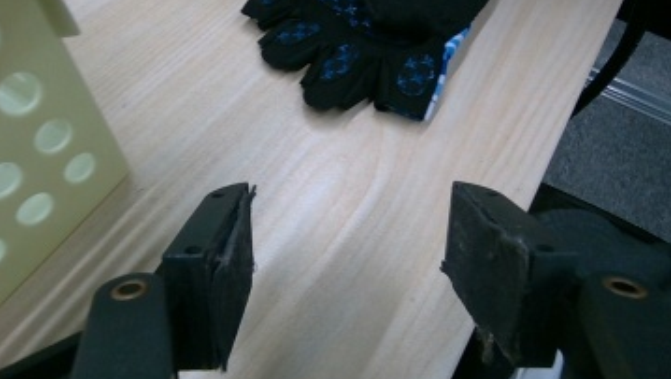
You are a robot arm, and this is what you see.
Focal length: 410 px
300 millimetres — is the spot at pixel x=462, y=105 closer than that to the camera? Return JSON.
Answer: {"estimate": true}
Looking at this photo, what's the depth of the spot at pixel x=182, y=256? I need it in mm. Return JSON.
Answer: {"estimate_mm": 66}
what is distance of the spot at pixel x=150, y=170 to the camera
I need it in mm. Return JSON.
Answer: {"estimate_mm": 135}
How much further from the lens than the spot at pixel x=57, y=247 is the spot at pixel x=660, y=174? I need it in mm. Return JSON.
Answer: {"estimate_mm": 890}
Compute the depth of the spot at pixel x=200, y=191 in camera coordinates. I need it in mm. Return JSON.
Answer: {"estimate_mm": 133}
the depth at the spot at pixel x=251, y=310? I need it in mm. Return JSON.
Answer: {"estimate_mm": 117}
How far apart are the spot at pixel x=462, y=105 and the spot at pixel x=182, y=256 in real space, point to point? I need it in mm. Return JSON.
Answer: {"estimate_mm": 131}
